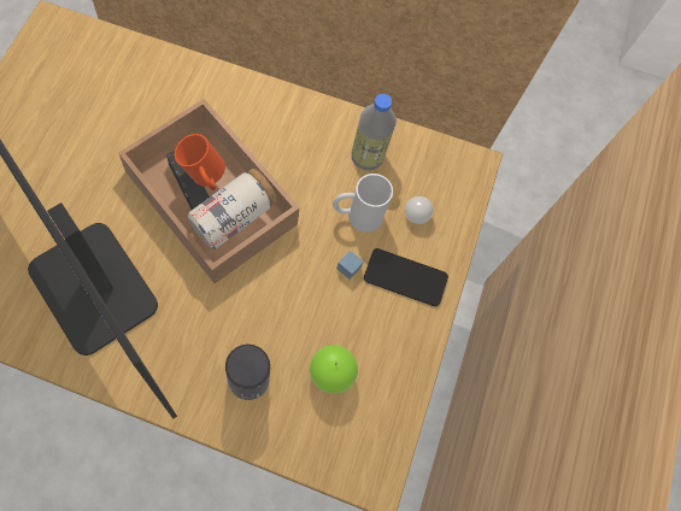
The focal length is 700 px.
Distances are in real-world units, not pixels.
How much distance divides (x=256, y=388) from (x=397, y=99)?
2.881 ft

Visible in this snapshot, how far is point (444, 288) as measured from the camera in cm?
133.2

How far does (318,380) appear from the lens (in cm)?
119.2

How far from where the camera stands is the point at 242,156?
1.342 m

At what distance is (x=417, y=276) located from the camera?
4.380ft

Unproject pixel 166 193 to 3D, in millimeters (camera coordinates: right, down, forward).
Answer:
(-340, -122, 1348)

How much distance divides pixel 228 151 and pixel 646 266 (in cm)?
79.0

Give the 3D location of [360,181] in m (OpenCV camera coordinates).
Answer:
(0.036, -0.135, 1.284)

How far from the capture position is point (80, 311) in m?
1.235

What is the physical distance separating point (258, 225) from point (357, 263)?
0.205 m

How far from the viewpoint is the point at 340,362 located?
1188mm

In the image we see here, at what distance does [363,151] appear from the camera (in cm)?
135.6

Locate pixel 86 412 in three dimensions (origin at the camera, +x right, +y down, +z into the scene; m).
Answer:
(-0.670, 0.415, 1.796)

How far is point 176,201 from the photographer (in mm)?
1343

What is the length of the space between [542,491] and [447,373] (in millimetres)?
904

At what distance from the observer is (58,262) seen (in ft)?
4.149
